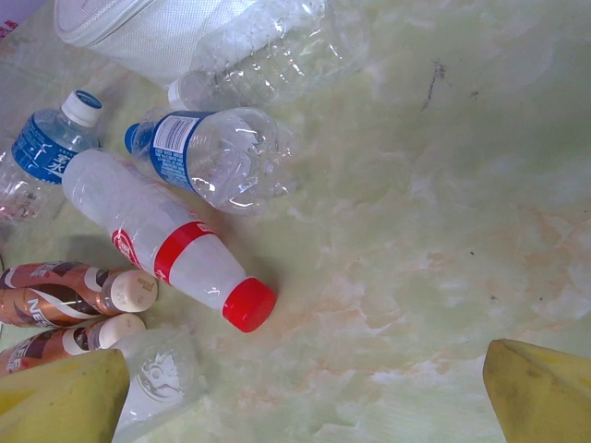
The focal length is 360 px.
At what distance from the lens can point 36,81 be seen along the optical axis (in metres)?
0.509

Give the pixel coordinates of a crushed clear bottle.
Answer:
[277, 46]

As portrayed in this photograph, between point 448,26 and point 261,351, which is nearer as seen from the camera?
point 448,26

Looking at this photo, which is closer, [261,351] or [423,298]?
[423,298]

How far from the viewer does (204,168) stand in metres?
0.207

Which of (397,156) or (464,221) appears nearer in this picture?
(464,221)

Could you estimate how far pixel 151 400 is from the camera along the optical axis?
22.1 cm

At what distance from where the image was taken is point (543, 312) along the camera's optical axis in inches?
6.08

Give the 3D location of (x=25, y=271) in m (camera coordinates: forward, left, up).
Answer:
(0.310, 0.238, -0.043)

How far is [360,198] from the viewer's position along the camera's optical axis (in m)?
0.209

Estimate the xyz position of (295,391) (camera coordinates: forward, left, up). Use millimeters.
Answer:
(213, 1, -101)

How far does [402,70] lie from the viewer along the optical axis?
207 mm

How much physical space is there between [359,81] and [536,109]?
9.8 cm

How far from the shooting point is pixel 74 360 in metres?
0.083

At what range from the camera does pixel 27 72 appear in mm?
532

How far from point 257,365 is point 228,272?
64 millimetres

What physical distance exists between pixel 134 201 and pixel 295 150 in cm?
11.9

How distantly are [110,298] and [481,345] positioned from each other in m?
0.254
